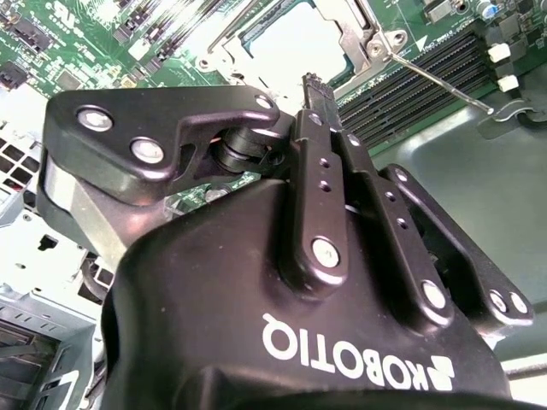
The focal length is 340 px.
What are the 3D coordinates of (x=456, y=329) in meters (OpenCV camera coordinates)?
(0.039, 0.027, 0.072)

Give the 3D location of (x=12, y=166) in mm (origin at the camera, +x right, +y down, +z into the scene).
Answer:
(-187, -27, 241)

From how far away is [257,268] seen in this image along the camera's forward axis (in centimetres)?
6.1

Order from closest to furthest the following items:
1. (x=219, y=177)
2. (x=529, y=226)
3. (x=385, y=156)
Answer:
(x=219, y=177), (x=529, y=226), (x=385, y=156)

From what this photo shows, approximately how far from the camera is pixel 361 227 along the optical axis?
85 mm

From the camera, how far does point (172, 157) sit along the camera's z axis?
7.2cm

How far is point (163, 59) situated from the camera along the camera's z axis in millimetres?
193

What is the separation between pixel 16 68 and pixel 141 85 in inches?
2.84

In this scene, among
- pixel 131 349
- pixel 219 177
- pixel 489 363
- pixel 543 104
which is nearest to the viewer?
pixel 131 349

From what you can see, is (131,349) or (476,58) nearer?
(131,349)

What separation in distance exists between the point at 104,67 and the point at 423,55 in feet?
0.602

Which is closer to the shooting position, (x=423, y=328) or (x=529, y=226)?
(x=423, y=328)

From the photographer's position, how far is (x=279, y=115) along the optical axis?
4.29 inches

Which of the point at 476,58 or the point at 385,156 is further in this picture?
the point at 385,156

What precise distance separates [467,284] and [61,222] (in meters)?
0.103

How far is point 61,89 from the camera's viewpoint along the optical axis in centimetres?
21.0

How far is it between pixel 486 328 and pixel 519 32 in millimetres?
174

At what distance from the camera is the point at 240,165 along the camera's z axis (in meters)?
0.107

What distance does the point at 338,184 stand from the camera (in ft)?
0.276

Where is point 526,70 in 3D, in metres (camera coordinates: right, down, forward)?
(0.146, -0.077, 0.193)

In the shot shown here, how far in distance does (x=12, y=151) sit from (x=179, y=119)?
0.772ft

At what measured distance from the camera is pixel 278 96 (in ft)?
0.659
